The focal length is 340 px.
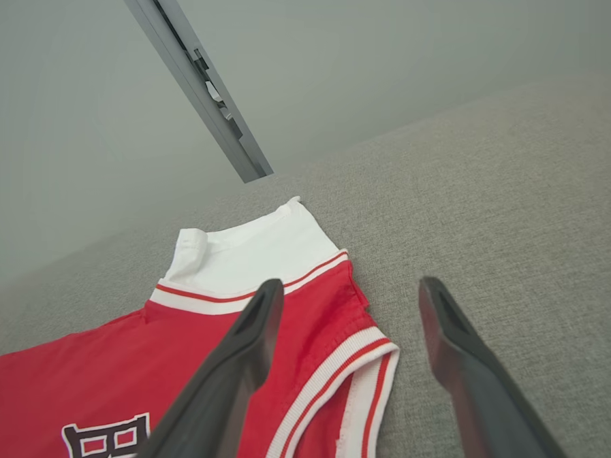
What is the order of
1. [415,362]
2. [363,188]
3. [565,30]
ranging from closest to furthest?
1. [415,362]
2. [363,188]
3. [565,30]

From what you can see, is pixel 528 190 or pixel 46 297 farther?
pixel 46 297

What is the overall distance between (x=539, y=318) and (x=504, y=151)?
156 millimetres

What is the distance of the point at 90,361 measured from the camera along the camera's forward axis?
10.19 inches

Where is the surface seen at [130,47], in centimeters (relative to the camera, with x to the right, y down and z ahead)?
(-30.2, -31.5, 61.1)

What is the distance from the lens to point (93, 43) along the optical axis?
610mm

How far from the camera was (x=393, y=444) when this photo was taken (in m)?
0.135

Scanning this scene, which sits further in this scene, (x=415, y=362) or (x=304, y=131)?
(x=304, y=131)

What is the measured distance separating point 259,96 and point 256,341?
63.5cm

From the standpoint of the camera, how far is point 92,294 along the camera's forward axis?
1.159 ft

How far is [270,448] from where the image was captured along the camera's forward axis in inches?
5.97

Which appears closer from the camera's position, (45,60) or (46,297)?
(46,297)

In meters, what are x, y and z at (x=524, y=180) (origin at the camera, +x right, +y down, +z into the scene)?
(0.153, -0.034, 0.217)

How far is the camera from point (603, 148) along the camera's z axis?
20.9 centimetres

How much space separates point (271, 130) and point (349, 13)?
253 mm

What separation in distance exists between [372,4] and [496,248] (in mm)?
512

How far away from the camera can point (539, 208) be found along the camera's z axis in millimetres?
194

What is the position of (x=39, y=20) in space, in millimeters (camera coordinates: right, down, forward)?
(-446, -352, 593)

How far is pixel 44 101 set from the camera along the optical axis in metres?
0.679

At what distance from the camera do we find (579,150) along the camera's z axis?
21.8 cm

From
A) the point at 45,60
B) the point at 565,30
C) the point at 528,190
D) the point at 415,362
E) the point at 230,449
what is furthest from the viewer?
the point at 45,60

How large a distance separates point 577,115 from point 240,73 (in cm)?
54.1

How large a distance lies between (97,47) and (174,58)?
0.427 ft
